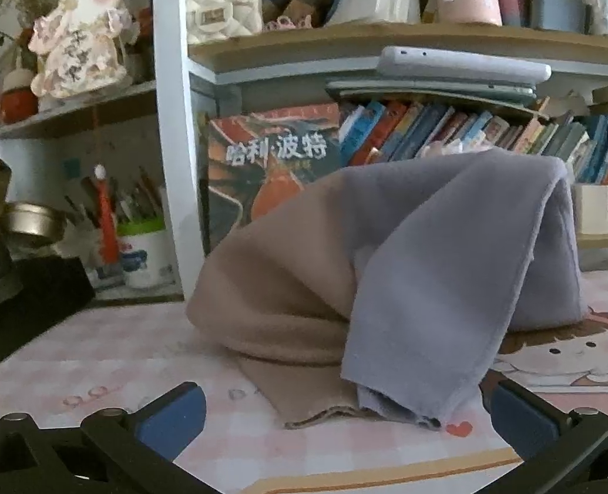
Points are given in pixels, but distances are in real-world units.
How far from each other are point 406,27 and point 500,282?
0.365 metres

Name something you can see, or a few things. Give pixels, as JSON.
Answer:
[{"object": "bookshelf", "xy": [465, 44]}]

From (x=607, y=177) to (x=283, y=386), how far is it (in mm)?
559

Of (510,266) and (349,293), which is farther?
(349,293)

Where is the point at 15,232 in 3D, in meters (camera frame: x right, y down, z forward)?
(-0.455, -0.031, 0.582)

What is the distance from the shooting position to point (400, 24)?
19.17 inches

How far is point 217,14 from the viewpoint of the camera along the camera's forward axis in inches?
20.06

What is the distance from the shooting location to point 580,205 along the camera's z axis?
538mm

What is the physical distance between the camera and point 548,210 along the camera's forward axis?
30.9cm

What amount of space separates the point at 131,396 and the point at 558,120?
2.203 ft

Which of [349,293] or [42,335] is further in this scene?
[42,335]

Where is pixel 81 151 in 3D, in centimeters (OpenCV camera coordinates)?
(-48.5, -21.3, 85.5)

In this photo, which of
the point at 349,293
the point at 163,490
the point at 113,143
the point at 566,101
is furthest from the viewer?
the point at 113,143

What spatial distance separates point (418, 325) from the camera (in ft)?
0.931

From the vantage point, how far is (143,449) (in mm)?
76

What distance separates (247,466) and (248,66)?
0.554m

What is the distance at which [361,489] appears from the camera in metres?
0.196

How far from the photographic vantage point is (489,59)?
0.457 m
